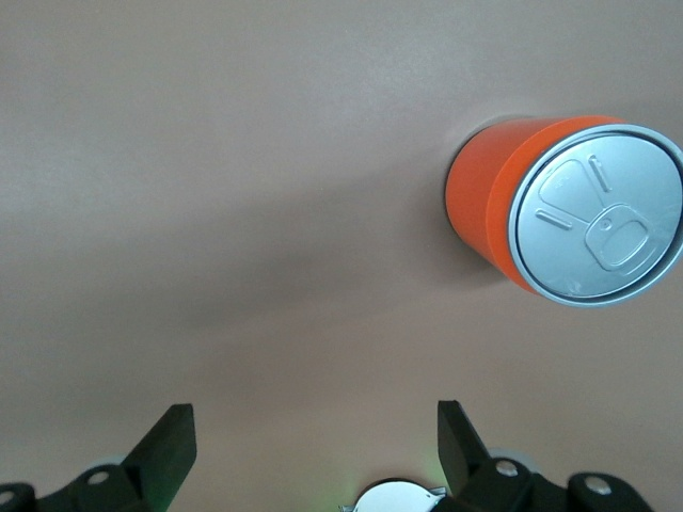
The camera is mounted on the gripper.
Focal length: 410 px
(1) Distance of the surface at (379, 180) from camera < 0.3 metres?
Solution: No
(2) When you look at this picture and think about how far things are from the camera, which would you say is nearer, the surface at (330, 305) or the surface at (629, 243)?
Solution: The surface at (629, 243)
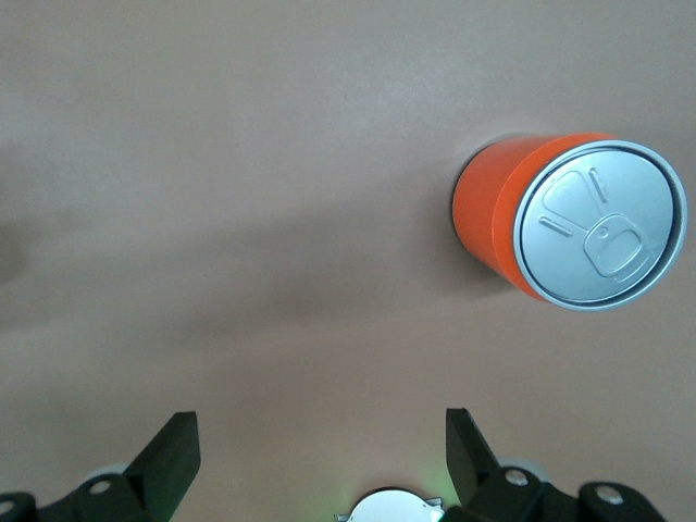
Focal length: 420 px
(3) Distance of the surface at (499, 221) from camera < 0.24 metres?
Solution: No
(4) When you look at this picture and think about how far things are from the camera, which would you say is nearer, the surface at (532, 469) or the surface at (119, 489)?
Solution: The surface at (119, 489)
